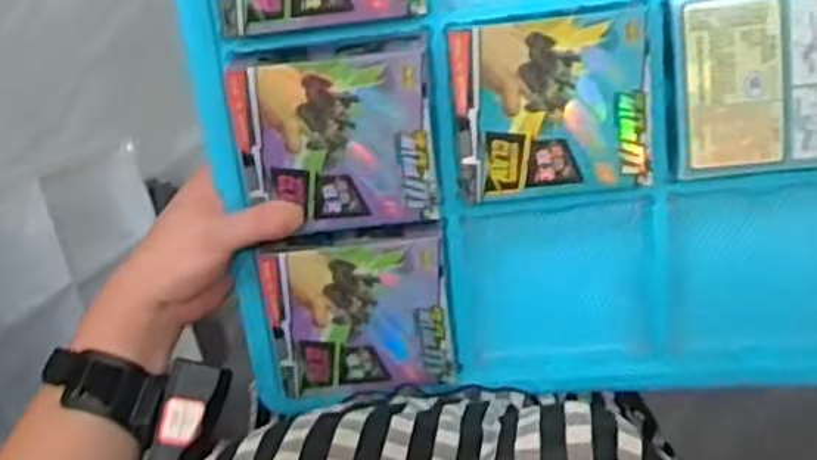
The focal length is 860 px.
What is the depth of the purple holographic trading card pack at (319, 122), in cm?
50.7
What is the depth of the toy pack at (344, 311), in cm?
54.0
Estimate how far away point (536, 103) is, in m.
0.48
